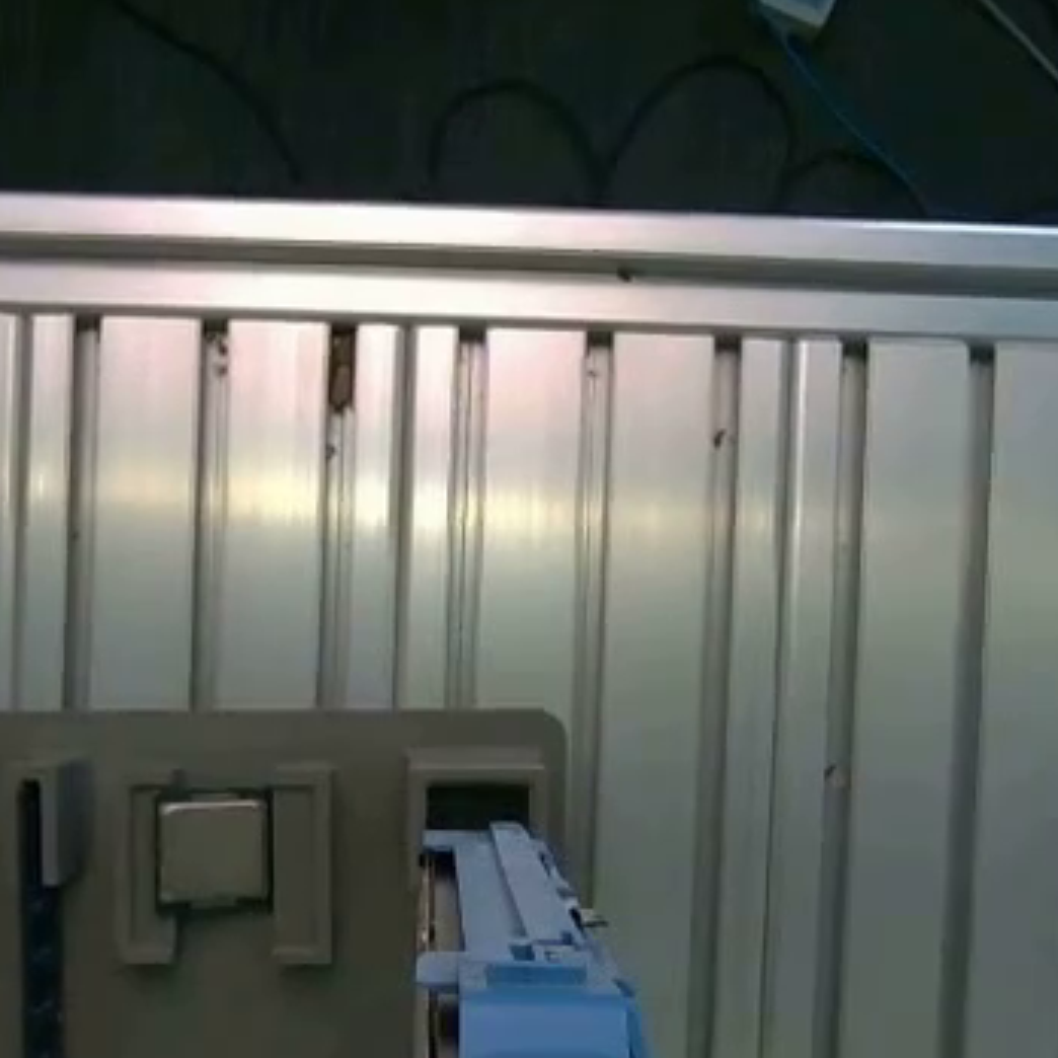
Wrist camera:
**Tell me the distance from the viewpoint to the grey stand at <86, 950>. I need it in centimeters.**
About 37.0 cm

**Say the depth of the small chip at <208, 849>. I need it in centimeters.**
About 36.0 cm

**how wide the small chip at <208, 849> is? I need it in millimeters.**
About 31 mm

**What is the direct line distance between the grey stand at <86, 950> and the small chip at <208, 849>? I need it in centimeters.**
About 5.2 cm

